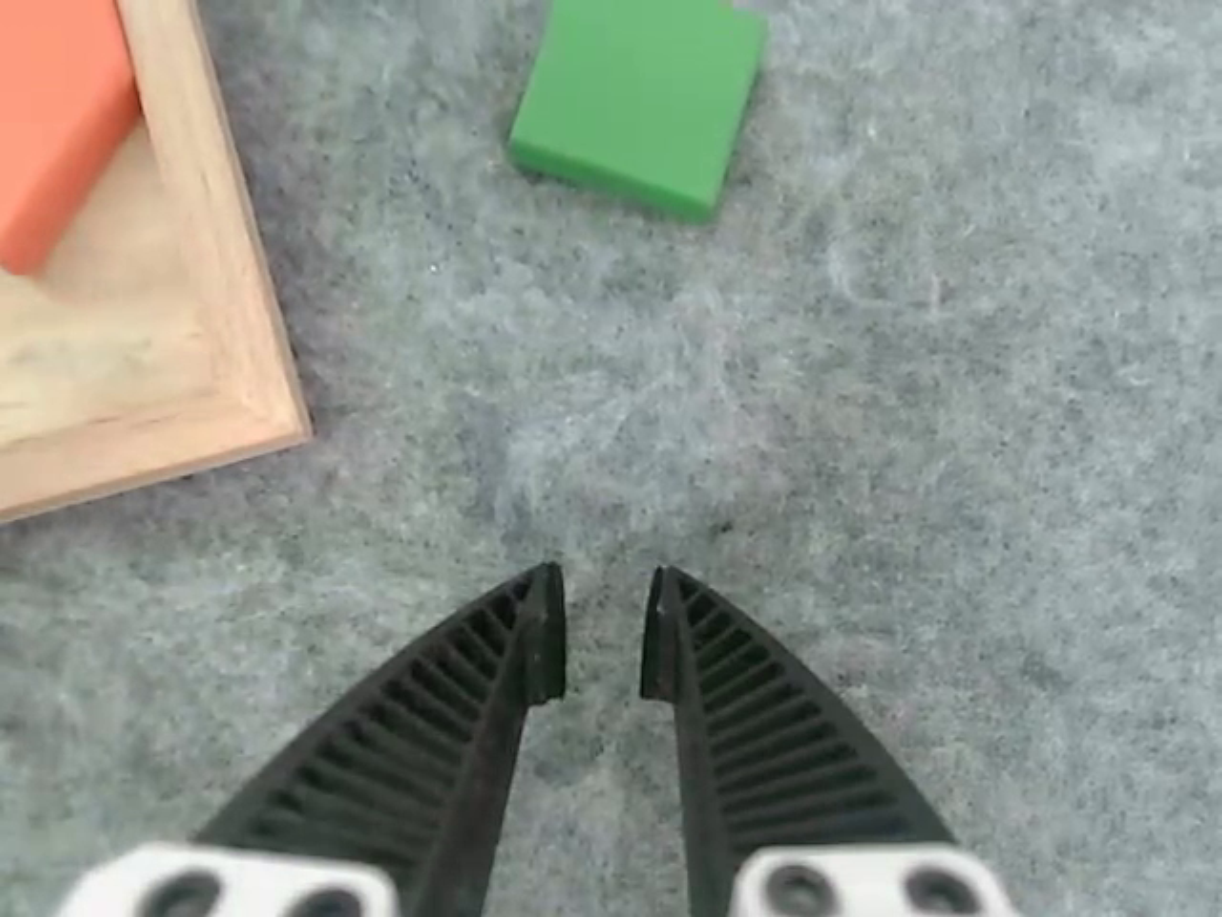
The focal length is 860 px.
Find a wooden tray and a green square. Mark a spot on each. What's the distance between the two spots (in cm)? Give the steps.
Wooden tray: at (146, 363), depth ~ 13.4 cm
Green square: at (638, 90), depth ~ 14.3 cm
Gap across the image ~ 8.9 cm
Depth gap = 14.3 - 13.4 = 0.9 cm
Distance = sqrt(gap across the image**2 + depth gap**2) = sqrt(8.9**2 + 0.9**2) = 8.9 cm
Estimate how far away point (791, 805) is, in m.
0.086
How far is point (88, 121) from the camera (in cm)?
12.8
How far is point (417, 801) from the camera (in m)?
0.084
